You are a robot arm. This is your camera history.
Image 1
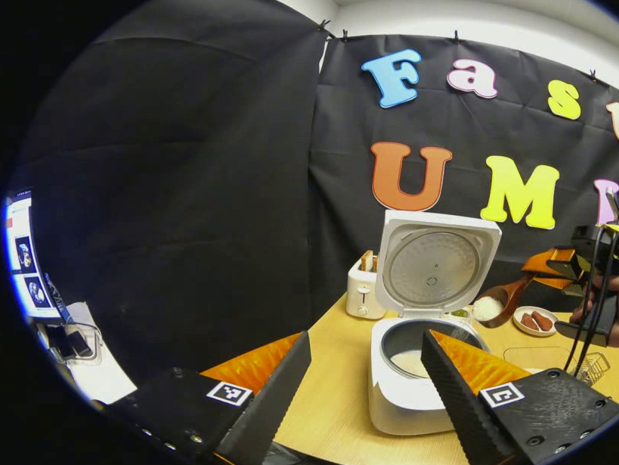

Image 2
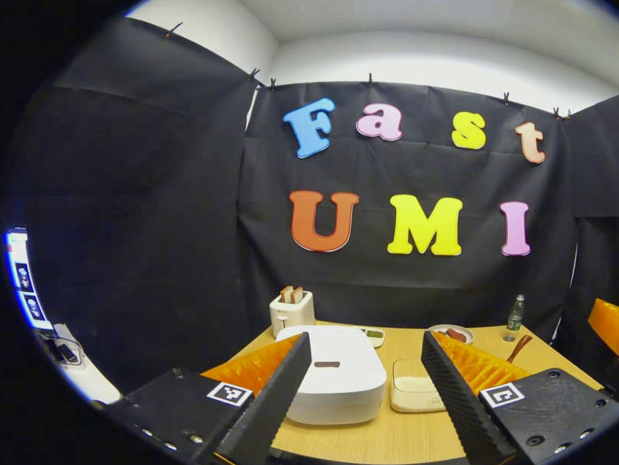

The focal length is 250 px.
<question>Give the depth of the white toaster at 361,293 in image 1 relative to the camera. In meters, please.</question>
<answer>Around 0.652 m.</answer>
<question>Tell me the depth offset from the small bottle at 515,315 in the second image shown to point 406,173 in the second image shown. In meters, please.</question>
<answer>Around 0.385 m.</answer>
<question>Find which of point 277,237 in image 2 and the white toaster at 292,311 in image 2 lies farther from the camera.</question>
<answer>Point 277,237 in image 2.</answer>
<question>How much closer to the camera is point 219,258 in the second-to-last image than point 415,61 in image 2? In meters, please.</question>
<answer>0.206 m.</answer>
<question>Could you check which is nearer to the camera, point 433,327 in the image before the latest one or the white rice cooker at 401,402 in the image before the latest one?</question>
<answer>The white rice cooker at 401,402 in the image before the latest one.</answer>
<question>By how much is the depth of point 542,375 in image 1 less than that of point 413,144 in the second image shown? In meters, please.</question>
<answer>0.911 m.</answer>
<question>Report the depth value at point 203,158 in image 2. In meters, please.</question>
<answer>Around 0.929 m.</answer>
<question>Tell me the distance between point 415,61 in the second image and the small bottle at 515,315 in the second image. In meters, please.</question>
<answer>Around 1.578 m.</answer>
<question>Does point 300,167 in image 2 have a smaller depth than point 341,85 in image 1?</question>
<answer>Nope.</answer>
